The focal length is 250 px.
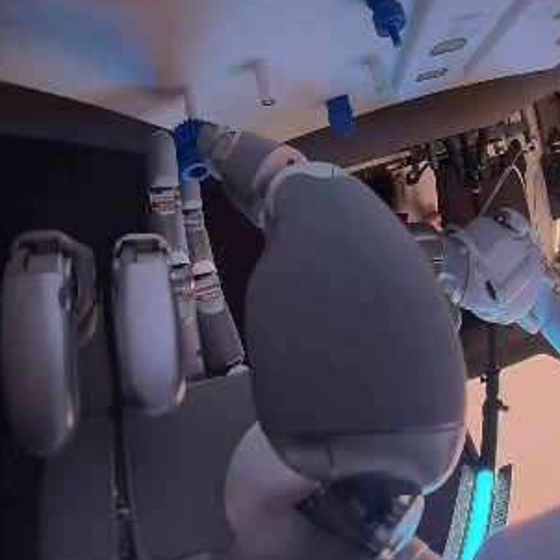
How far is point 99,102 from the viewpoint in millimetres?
94

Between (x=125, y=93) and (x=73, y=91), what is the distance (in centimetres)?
2.8

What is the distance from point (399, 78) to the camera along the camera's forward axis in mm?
150

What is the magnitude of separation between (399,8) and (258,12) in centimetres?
6.1

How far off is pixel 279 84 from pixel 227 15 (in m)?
0.072

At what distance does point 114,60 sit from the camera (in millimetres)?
73

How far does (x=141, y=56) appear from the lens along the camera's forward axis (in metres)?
0.079

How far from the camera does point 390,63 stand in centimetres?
13.9

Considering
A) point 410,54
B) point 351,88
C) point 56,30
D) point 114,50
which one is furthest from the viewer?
point 351,88

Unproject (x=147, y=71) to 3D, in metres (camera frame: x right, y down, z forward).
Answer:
(-0.062, -0.078, 0.090)

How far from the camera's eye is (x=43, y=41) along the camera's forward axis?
45 millimetres

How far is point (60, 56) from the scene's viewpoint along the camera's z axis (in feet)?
0.183

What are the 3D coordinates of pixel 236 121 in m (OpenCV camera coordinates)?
(-0.033, -0.100, 0.179)

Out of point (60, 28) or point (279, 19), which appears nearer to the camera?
point (60, 28)

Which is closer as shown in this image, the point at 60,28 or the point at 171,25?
the point at 60,28

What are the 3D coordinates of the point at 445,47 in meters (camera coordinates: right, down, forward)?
(0.110, -0.110, 0.111)

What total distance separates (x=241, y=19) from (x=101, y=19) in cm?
5.7

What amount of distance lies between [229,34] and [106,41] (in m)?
0.053

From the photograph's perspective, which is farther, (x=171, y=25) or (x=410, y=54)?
(x=410, y=54)

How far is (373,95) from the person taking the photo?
18.7cm

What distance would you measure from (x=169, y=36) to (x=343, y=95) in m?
0.148

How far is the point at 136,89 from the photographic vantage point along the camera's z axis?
0.099 meters

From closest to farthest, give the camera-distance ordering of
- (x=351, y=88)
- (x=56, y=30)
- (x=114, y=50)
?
(x=56, y=30) → (x=114, y=50) → (x=351, y=88)
